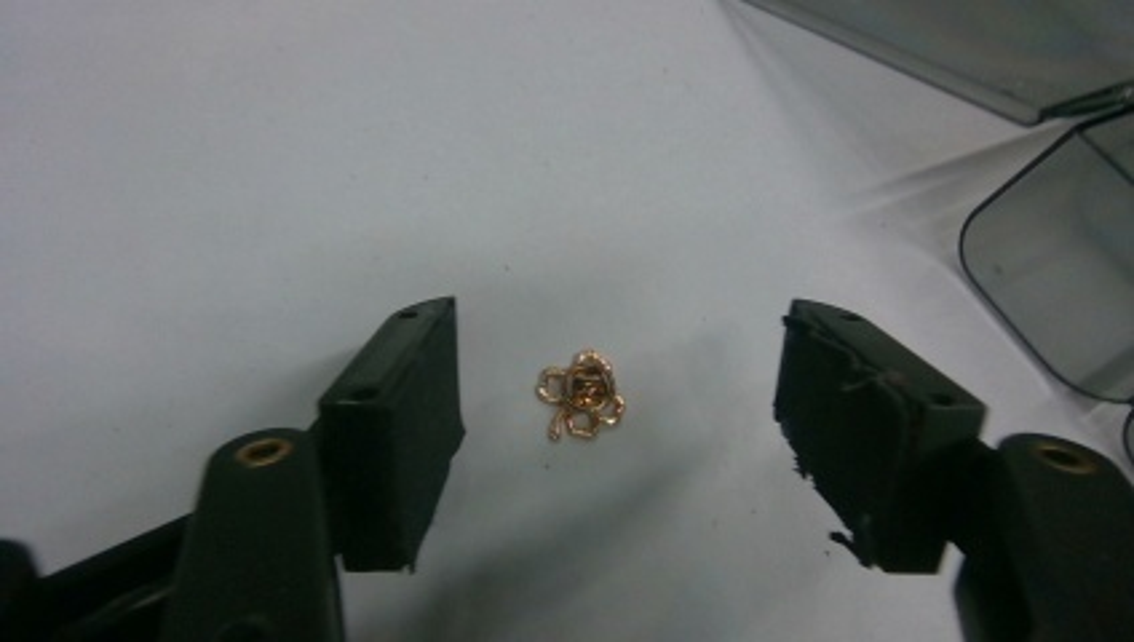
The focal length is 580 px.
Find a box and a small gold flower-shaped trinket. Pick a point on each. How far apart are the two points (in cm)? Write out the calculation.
Box: pixel (1057, 266), depth ≈ 17.6 cm
Small gold flower-shaped trinket: pixel (584, 394), depth ≈ 12.8 cm
Offset across the image ≈ 15.0 cm
Depth offset = 17.6 - 12.8 = 4.8 cm
Straight-line distance = sqrt(offset across the image^2 + depth offset^2) = sqrt(15.0^2 + 4.8^2) = 15.7 cm
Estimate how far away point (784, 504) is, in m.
0.125
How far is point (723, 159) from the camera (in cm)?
17.3
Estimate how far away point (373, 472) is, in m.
0.069
